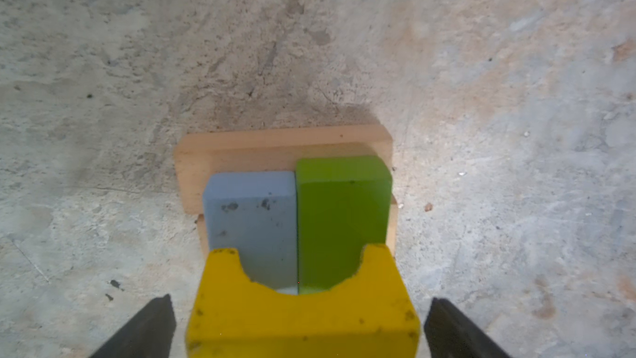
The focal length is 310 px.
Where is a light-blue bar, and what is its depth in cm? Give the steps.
Pixel: (251, 222)
Edge pixels: (207, 233), (297, 231)
Size in pixels = √((297 - 207)² + (233 - 231)²) = 90 px
Real size ≈ 2.8 cm
Depth = focal length × real size / size in pixels = 310 × 2.8 / 90 = 9.6 cm
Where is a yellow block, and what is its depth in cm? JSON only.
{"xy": [303, 339], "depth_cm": 7.5}
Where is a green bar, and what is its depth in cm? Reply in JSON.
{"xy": [341, 218], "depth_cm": 9.9}
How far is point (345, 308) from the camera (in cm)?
8.1
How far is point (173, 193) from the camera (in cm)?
12.7
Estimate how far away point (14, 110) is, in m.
0.11
